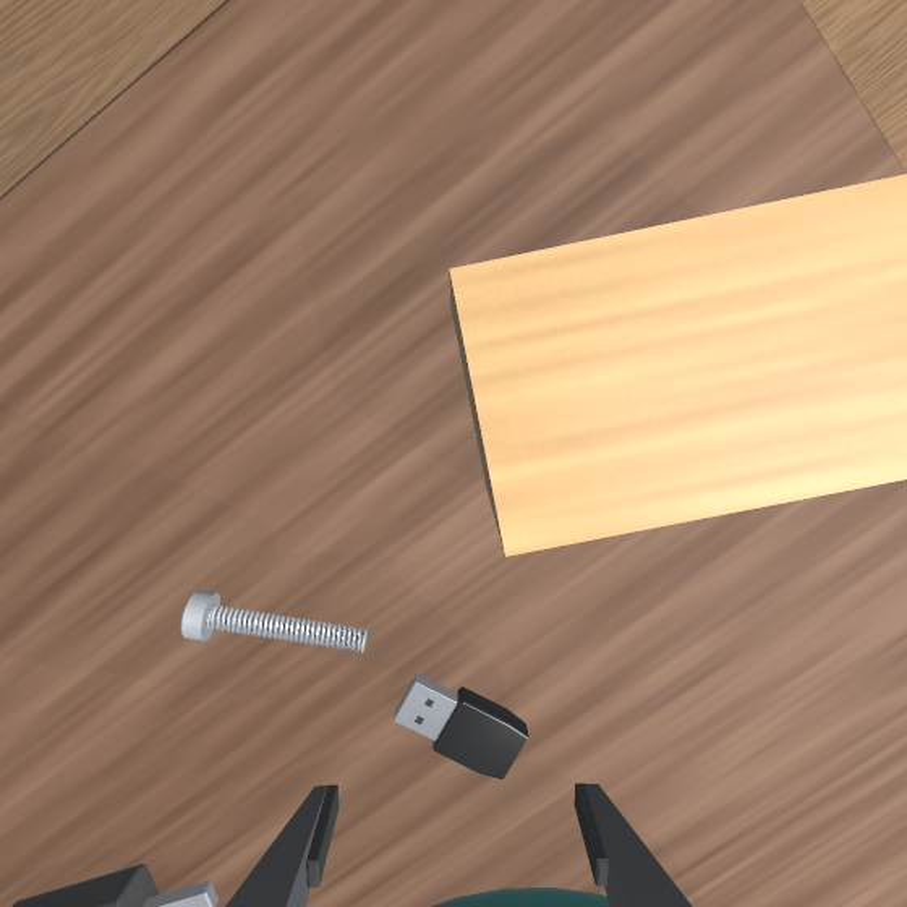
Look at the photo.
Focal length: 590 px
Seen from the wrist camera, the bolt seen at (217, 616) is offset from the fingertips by 5.7 cm left.
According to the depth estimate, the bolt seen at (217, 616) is 14.2 cm from the camera.
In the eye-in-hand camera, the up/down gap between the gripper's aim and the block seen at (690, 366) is 9.2 cm up.
